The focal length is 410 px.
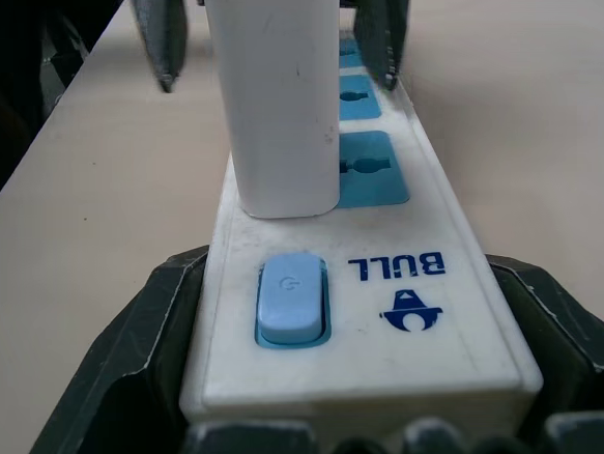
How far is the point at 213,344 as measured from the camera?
68mm

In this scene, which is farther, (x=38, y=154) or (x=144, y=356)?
(x=38, y=154)

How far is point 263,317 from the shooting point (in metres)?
0.068

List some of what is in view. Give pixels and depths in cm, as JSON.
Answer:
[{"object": "blue switch", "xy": [288, 295], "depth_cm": 7.1}]

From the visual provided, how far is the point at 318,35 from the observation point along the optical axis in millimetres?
70

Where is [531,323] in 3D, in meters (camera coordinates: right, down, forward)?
(0.040, 0.017, 0.071)

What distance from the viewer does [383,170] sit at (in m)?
0.100

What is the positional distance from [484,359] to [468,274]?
0.017 meters

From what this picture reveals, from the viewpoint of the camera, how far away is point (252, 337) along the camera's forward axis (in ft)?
0.226

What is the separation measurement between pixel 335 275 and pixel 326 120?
0.030 meters

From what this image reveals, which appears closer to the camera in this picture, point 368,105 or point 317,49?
point 317,49

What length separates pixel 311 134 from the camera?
0.265 ft

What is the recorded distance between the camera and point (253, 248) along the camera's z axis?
0.273 feet

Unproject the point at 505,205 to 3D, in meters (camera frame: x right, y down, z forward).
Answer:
(0.072, -0.008, 0.144)

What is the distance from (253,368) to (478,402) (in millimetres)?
35

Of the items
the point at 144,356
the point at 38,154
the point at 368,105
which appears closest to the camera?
the point at 144,356

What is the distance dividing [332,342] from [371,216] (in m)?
0.030

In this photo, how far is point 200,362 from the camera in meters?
0.065
